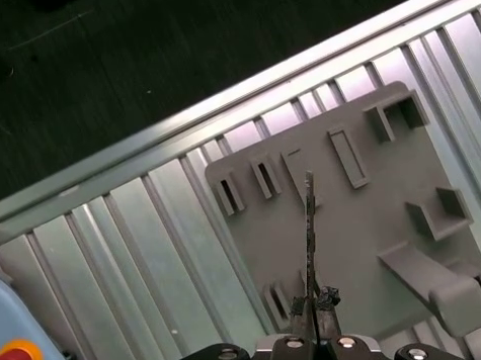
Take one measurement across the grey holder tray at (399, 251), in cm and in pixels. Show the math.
Physical size ≈ 21.4 cm
Opposite edges: (305, 121), (396, 328)
Size in the image = √((396 − 305)² + (328 − 121)²) = 226 px
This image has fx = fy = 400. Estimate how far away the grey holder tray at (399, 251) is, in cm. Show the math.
Depth = focal length × physical size ÷ size in the image = 400 × 21.4 ÷ 226 = 37.9 cm
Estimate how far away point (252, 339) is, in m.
0.376
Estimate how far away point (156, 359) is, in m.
0.372
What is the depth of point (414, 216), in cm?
37.3
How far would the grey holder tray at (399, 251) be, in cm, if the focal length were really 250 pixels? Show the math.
Depth = focal length × physical size ÷ size in the image = 250 × 21.4 ÷ 226 = 23.7 cm
